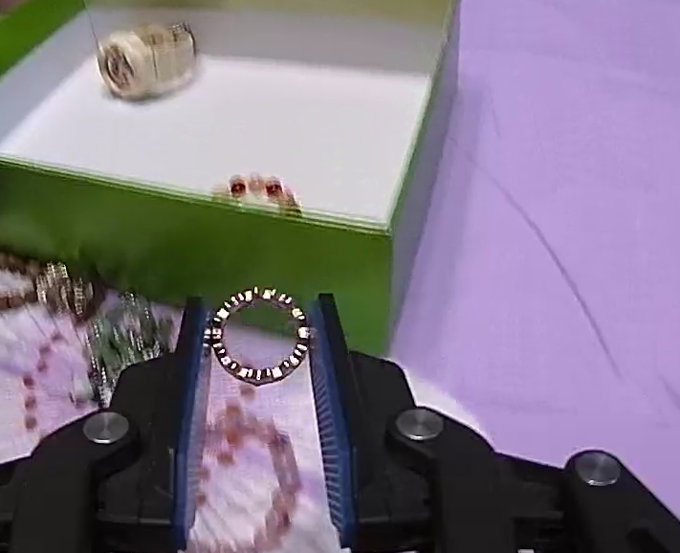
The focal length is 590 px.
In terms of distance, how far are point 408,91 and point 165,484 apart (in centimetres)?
31.2

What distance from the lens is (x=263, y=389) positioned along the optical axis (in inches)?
8.89

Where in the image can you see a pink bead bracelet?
(254, 462)

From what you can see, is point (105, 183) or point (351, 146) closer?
point (105, 183)

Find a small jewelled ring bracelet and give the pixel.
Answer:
(235, 371)

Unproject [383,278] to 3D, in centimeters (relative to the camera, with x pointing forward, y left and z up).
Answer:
(19.1, -1.4, -0.1)

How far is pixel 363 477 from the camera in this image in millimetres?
76

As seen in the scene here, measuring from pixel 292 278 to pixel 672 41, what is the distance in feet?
1.23

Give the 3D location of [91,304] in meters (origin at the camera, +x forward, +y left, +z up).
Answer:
(0.249, 0.111, -0.016)

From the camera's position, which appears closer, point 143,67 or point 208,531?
point 208,531

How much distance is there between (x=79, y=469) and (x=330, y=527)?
139mm

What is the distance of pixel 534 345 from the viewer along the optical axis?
0.23 metres

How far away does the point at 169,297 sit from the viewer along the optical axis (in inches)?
9.52

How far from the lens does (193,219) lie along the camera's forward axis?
0.639ft

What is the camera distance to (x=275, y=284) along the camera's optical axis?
0.21 meters

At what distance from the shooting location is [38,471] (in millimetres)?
67

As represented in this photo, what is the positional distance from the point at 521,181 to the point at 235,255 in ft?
0.54

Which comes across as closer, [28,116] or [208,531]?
[208,531]

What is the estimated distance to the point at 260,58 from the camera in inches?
14.70
